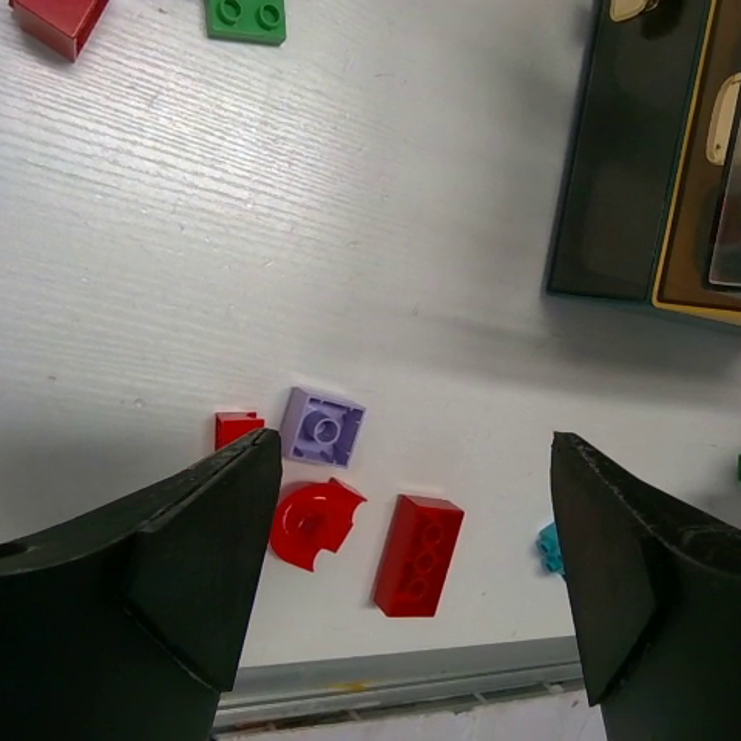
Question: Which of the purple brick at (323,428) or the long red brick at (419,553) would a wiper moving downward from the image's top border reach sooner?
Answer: The purple brick

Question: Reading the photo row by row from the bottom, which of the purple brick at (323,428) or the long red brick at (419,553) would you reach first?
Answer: The long red brick

